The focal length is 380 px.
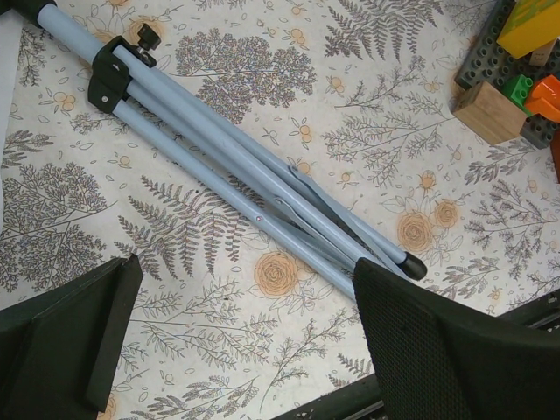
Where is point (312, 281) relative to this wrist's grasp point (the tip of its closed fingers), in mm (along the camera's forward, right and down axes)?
(190, 44, 43)

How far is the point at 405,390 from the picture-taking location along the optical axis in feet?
0.34

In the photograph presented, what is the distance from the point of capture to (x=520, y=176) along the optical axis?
42.9 cm

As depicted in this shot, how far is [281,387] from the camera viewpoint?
31.7cm

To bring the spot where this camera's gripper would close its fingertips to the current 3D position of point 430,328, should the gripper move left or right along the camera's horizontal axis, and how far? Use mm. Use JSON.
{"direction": "right", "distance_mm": 50}

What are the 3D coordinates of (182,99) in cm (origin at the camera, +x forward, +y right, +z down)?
(27.5, -7.3, -8.2)

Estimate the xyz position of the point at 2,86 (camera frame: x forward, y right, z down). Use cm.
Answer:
(27.4, -21.7, -9.7)

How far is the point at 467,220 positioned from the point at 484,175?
5.4cm

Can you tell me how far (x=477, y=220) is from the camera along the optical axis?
1.323 feet

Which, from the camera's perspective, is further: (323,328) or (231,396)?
(323,328)

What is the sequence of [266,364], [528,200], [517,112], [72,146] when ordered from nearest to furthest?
1. [72,146]
2. [266,364]
3. [517,112]
4. [528,200]

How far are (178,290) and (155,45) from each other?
0.20 meters

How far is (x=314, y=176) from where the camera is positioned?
1.153ft

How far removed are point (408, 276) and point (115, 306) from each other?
0.963ft

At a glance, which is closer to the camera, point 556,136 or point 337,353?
point 337,353

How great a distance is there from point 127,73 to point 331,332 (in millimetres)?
269

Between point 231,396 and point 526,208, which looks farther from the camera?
point 526,208

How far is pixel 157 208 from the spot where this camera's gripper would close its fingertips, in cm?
17.8

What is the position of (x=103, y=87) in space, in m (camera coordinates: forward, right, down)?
(0.274, -0.134, -0.093)

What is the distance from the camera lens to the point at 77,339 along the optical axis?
9.4 cm

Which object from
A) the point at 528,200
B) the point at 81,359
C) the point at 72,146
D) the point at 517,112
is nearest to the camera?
the point at 81,359

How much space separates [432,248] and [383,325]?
0.29 meters

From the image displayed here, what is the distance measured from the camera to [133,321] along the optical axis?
0.29 m

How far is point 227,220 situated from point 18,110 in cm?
18.7

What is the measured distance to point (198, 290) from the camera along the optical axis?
12.01 inches

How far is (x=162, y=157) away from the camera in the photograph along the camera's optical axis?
0.31m

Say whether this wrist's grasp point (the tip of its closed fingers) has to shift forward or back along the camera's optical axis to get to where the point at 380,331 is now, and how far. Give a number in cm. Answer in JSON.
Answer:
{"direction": "back", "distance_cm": 2.8}
